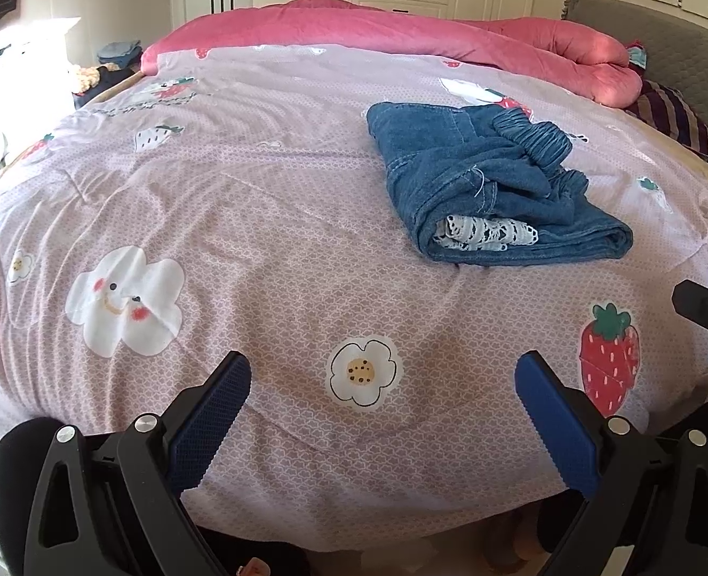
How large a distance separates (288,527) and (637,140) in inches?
28.15

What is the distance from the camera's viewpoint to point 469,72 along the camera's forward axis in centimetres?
52.2

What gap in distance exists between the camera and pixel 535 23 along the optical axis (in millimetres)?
753

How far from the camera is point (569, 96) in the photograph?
1.725 ft

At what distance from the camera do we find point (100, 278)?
168 millimetres

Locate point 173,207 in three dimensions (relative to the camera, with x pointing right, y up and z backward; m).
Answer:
(-0.136, 0.057, -0.214)

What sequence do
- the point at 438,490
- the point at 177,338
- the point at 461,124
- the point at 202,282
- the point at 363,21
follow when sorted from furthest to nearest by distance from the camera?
the point at 363,21 → the point at 461,124 → the point at 202,282 → the point at 177,338 → the point at 438,490

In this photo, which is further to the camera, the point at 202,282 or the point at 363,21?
the point at 363,21

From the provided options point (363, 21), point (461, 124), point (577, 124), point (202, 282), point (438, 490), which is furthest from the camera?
point (363, 21)

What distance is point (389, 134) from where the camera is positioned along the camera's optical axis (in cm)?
21.4

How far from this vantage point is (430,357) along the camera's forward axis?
0.498 feet

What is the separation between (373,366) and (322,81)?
45.3cm

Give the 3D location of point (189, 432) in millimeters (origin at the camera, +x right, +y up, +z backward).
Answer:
(-42, -37, -71)

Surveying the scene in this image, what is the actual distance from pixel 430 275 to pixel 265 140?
0.228 m

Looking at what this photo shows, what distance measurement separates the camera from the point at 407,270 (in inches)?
7.10

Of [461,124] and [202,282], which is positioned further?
[461,124]

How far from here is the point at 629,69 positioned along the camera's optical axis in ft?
2.340

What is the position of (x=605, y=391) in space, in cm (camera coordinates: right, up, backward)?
(14.1, -6.2, -14.0)

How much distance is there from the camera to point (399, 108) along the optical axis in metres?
0.244

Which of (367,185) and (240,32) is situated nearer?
(367,185)

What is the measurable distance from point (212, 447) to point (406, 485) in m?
0.090

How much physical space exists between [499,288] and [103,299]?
0.238m

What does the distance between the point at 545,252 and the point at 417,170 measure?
0.323ft
